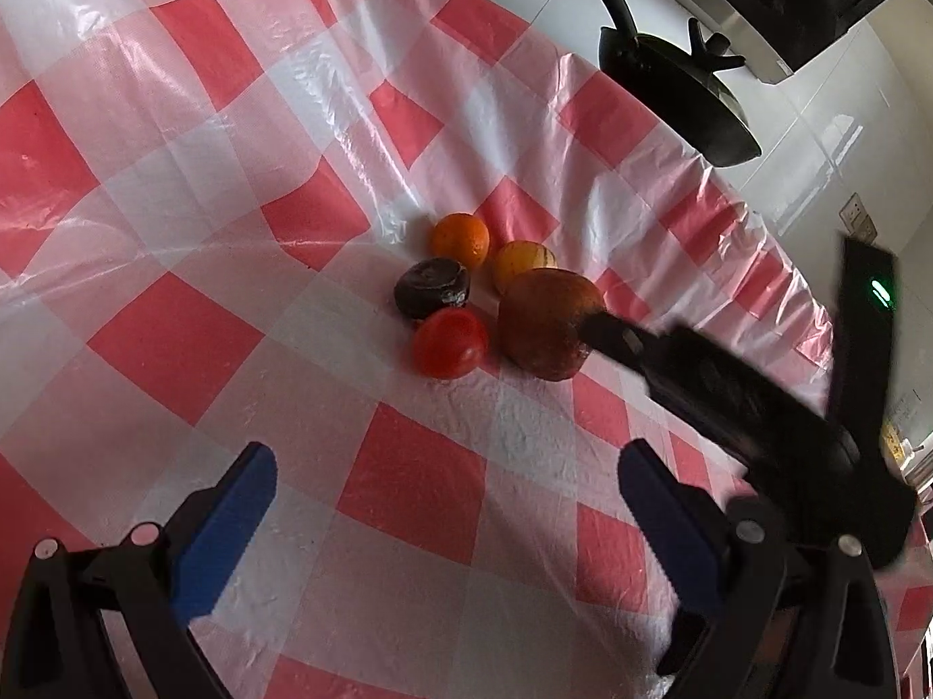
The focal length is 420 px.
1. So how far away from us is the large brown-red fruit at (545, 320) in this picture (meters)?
roughly 0.217 m
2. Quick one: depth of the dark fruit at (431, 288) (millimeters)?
roughly 213 mm
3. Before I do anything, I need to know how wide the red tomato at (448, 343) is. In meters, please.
roughly 0.038 m
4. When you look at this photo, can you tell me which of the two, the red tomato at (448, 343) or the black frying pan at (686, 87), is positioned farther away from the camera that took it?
the black frying pan
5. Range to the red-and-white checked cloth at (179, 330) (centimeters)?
roughly 14.0 cm
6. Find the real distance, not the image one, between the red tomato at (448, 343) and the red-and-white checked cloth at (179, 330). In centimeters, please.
roughly 11.8 cm
